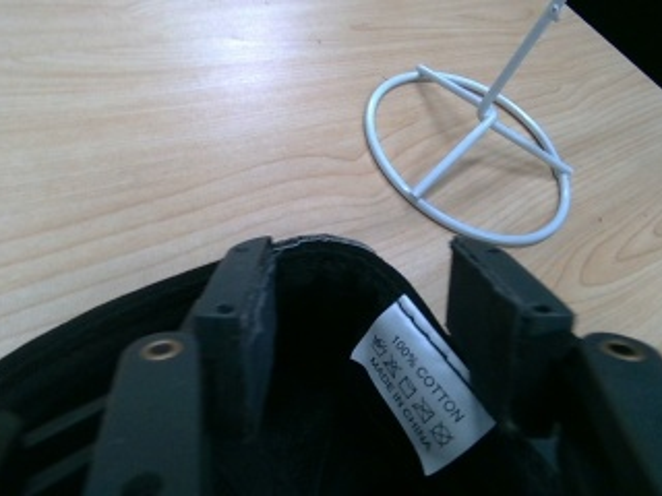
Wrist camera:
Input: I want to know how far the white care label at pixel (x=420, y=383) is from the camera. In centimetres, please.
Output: 9.5
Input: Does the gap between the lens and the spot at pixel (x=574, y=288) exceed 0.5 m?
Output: Nope
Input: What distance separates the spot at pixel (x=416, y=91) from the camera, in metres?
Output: 0.295
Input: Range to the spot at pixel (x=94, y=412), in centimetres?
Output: 6.5
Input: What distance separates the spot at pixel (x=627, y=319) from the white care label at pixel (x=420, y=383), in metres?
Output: 0.205
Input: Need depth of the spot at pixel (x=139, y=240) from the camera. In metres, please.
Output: 0.182
